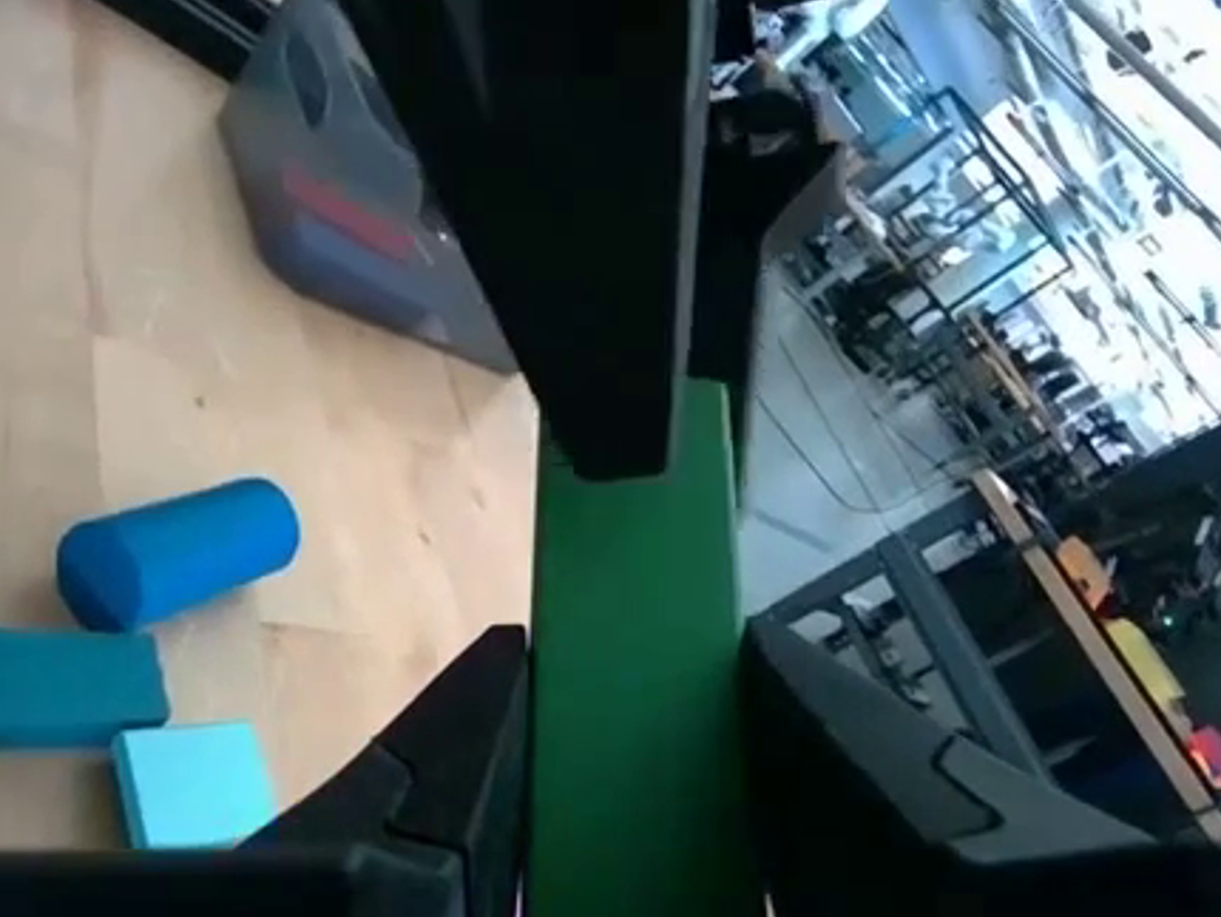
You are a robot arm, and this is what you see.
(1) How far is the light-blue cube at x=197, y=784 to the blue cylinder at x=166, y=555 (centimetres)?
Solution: 5.8 centimetres
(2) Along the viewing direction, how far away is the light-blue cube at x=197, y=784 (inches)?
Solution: 8.5 inches
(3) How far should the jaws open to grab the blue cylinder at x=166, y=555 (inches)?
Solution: 1.1 inches
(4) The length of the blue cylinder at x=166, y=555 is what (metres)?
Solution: 0.066 metres
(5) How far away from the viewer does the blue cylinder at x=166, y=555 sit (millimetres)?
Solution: 233 millimetres
